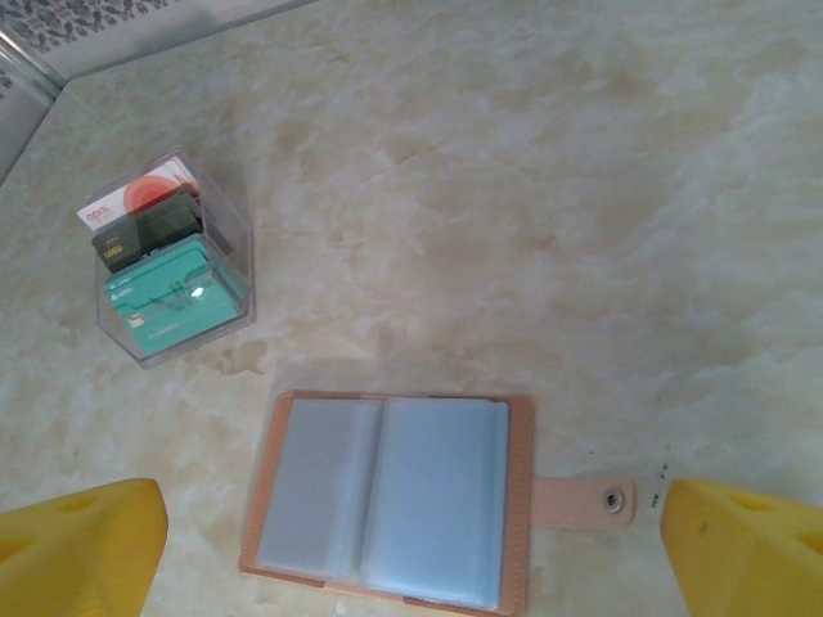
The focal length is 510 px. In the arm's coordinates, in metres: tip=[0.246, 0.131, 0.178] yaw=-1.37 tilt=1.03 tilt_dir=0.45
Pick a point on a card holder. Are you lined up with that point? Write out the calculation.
Card holder: pixel (386, 501)
Spot straight below the gripper: (558, 565)
Gap right in the picture ≈ -0.081 m
Gap up in the picture ≈ 0.032 m
Picture right, in the arm's axes = (cos(yaw), sin(yaw)) = (cos(-1.37), sin(-1.37)) = (0.199, -0.980)
Picture up, in the arm's axes = (-sin(yaw), cos(yaw)) = (0.980, 0.199)
Move = gap right × picture right + gap up × picture up = -0.081 × (0.199, -0.980) + 0.032 × (0.980, 0.199) = (0.015, 0.086) m
New position = tip + move = (0.246, 0.131) + (0.015, 0.086) = (0.261, 0.217) m
Distance to move = √(0.015² + 0.086²) = 0.087 m
Lined up (within 0.02 m)? 0.087 ≥ 0.02, so no
